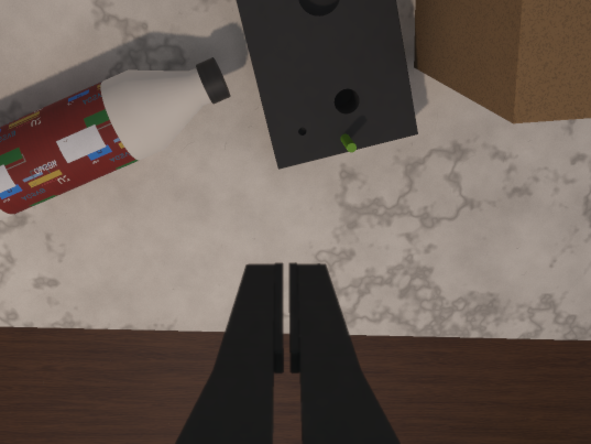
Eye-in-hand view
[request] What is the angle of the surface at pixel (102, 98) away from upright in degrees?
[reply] 42°
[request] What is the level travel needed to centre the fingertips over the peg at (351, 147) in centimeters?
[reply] 10 cm
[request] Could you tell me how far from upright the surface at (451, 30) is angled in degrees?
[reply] 0°
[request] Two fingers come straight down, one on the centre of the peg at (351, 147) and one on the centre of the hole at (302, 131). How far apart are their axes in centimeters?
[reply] 3 cm
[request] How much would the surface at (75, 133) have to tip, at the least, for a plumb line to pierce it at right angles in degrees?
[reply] 18°
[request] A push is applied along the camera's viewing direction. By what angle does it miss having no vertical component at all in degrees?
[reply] 66°
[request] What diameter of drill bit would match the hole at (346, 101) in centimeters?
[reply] 2 cm
